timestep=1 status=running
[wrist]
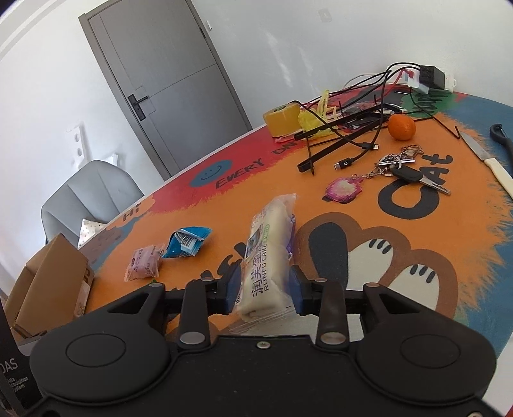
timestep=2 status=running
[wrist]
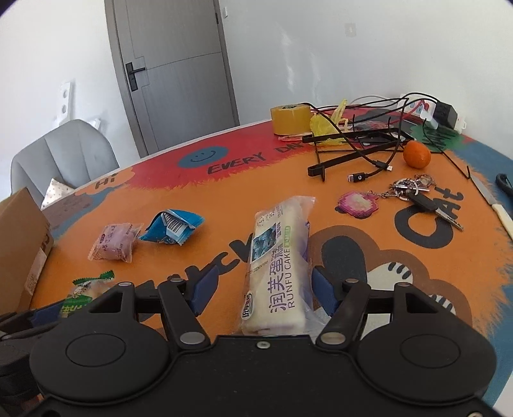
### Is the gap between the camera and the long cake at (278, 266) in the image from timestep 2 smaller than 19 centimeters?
yes

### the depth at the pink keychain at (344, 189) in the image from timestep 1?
about 25.6 centimeters

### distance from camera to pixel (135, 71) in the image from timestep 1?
about 139.2 centimeters

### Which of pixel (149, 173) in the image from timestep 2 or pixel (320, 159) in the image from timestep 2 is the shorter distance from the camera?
pixel (320, 159) in the image from timestep 2

